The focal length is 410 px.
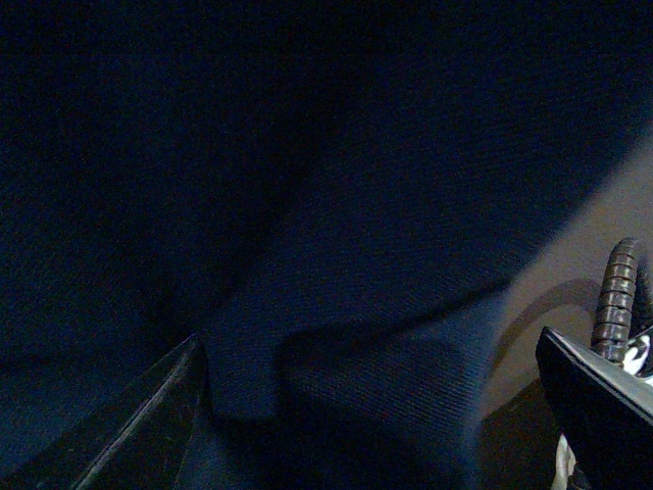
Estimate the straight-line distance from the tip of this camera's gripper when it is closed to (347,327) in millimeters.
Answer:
13

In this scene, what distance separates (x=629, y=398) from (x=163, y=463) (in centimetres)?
9.0

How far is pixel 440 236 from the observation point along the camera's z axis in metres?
0.077

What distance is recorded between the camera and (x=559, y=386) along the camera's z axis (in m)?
0.090

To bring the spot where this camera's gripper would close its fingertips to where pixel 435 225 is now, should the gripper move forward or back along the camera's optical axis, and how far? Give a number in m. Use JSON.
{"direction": "back", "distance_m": 0.024}

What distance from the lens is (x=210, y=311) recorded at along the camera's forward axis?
9.7 centimetres

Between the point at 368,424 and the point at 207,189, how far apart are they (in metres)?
0.062

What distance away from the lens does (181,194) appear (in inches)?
3.33

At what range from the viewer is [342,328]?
89mm

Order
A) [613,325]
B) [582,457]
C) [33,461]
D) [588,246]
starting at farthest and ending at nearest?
[588,246], [613,325], [582,457], [33,461]

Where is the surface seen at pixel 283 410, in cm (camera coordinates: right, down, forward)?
(-1.1, 3.9, 9.8)

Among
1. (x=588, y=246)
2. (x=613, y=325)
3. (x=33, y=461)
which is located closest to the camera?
(x=33, y=461)

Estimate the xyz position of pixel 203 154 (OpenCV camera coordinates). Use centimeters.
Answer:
(-2.5, -1.9, 8.1)

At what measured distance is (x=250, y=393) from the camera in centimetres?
10.0

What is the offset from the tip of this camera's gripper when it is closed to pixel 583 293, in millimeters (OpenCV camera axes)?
(157, 6, 158)

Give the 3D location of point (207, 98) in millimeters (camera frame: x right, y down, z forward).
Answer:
(-22, -28, 76)

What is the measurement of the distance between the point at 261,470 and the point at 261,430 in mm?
11

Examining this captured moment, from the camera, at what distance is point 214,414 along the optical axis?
10.3cm

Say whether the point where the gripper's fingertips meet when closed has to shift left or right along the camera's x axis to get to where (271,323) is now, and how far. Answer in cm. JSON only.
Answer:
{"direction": "left", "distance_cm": 2.0}

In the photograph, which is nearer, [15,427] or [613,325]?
[15,427]

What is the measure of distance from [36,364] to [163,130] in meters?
0.061

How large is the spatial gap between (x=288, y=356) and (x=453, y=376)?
3.7 cm

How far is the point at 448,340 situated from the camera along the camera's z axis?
0.088 metres

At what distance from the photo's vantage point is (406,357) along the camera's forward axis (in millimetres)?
88

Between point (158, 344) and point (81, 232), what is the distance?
3.5 centimetres

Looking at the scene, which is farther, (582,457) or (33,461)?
(582,457)

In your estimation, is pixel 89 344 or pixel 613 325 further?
pixel 613 325
